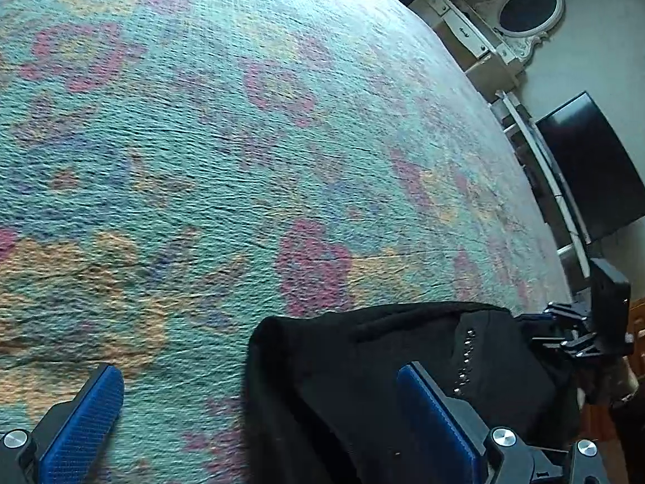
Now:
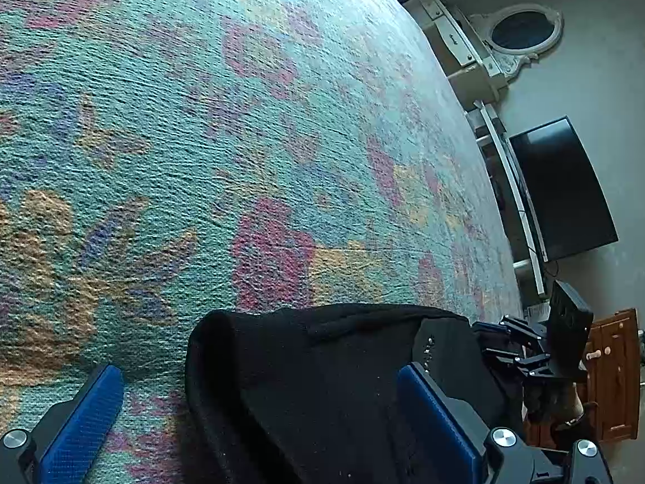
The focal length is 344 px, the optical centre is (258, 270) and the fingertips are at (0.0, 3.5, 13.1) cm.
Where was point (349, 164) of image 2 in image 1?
[375, 177]
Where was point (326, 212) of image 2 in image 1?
[358, 224]
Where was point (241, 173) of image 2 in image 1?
[277, 200]
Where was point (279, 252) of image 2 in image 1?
[319, 265]
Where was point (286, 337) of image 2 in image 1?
[331, 336]
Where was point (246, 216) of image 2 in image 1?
[286, 237]
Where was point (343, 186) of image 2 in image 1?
[372, 199]
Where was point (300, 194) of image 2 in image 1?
[333, 212]
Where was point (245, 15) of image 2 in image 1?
[259, 52]
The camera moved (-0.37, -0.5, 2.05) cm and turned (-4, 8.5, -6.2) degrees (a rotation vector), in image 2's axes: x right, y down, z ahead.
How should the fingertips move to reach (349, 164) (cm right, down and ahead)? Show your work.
Match in image 1: (375, 177)
Lens distortion: too large to triangulate
Depth by eye ≈ 22.5 cm
Right of the camera ≈ 6.3 cm
Down from the camera ≈ -7.4 cm
Offset = (right, down, depth) − fingertips = (6.3, -7.4, 22.5) − (0.0, 3.5, 13.1) = (6.3, -10.9, 9.4) cm
Between the fingers? no
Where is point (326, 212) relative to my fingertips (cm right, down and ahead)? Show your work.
Match in image 1: (358, 224)
Lens distortion: too large to triangulate
Depth by eye ≈ 18.8 cm
Right of the camera ≈ 3.8 cm
Down from the camera ≈ -3.3 cm
Offset = (right, down, depth) − fingertips = (3.8, -3.3, 18.8) − (0.0, 3.5, 13.1) = (3.8, -6.8, 5.7) cm
Between the fingers? no
